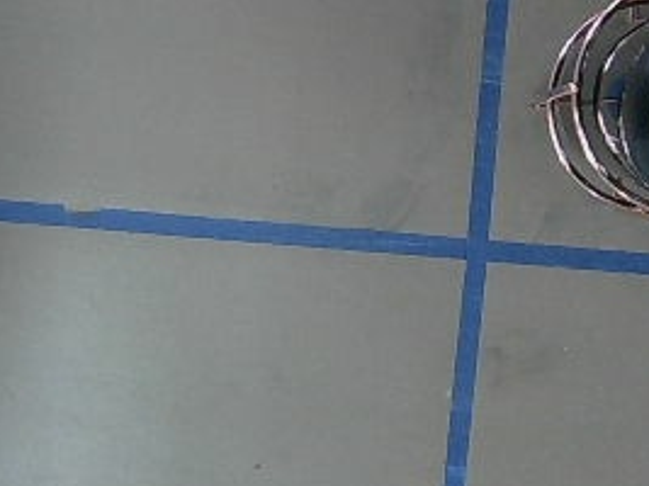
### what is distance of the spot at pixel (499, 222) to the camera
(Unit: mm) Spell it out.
five hundred fourteen millimetres

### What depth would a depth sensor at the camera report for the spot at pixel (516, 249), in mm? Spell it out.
five hundred fifteen millimetres

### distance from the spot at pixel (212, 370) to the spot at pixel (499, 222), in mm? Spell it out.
one hundred forty-nine millimetres

